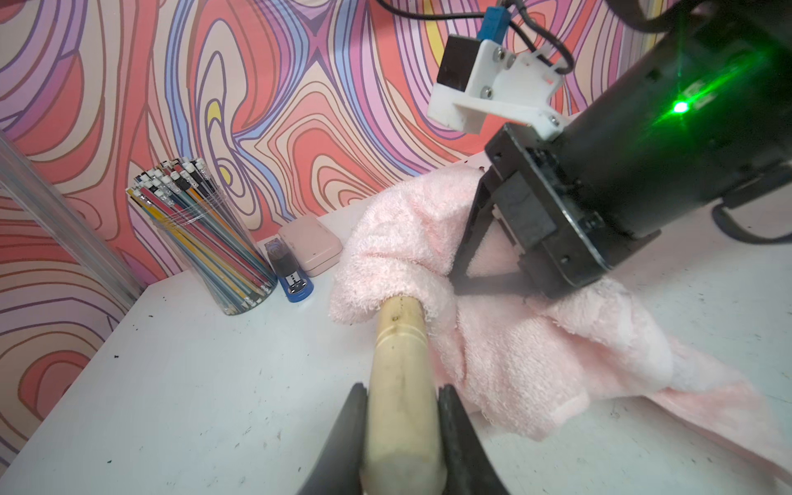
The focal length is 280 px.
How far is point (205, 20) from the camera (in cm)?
45.0
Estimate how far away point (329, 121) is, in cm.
55.4
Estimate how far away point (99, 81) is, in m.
0.443
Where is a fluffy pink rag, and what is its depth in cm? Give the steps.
Pixel: (532, 356)
Endpoints: (521, 434), (618, 283)
Size in the image = sqrt((618 - 521)^2 + (434 - 283)^2) = 179 px
Physical size: about 8.5 cm
Depth = focal length * physical size / size in the image = 280 * 8.5 / 179 = 13.3 cm
